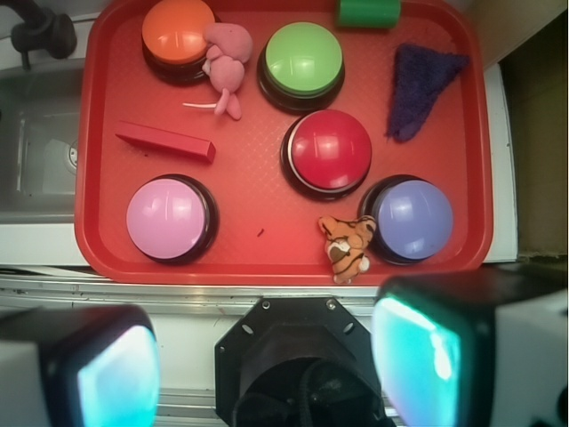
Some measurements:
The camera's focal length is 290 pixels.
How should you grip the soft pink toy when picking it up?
Gently, around its body
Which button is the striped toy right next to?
The striped toy is right next to the blue-purple button.
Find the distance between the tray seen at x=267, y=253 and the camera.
29.0 cm.
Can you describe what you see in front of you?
A red tray holds five round push buttons with differently coloured tops, along with a pink plush toy, a small striped tiger toy, a red block, a green cylinder and a dark purple cloth. A grey sink with a dark tap is to the left of the tray. My gripper's fingers, glowing blue-green, are at the bottom of the view.
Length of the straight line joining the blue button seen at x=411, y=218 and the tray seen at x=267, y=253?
13.9 cm.
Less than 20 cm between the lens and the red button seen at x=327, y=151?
No.
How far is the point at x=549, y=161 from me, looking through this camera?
27.8 cm.
